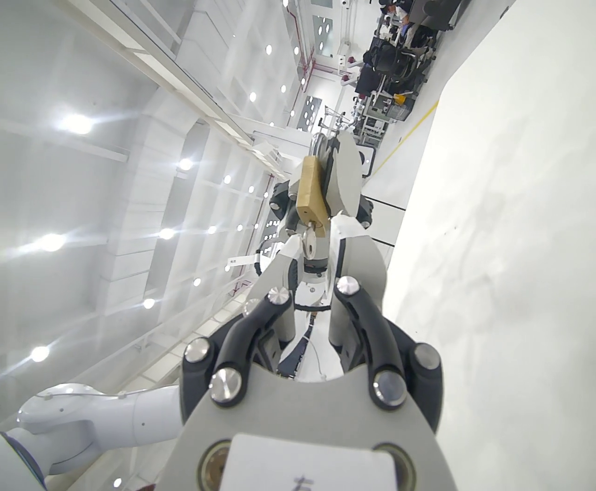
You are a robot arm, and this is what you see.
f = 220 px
point 89,355 observed depth	3.0 m
depth to point 88,306	2.9 m
camera-to-point 132,276 distance	3.4 m
further back: point 364,215 or point 131,278	point 131,278
distance camera to point 423,57	3.4 m
point 514,304 z distance from camera	0.2 m
line length point 514,304 to point 423,57	4.6 m
dist point 89,355 to point 131,278	1.2 m
